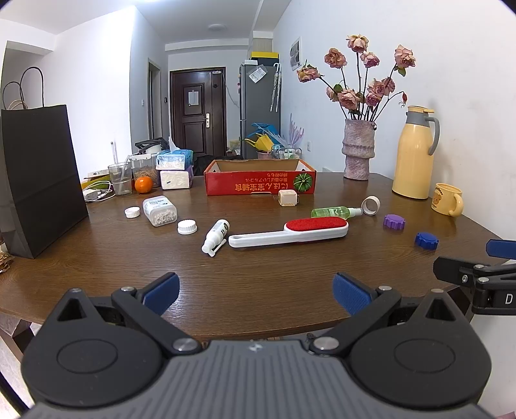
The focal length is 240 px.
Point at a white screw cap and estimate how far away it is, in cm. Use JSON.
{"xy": [187, 226], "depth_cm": 47.1}
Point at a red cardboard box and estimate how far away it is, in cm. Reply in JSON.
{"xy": [224, 176], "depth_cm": 67.5}
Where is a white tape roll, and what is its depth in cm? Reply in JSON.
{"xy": [375, 199], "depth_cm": 53.8}
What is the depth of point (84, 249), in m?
0.397
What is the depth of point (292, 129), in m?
2.659
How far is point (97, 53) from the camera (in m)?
2.039
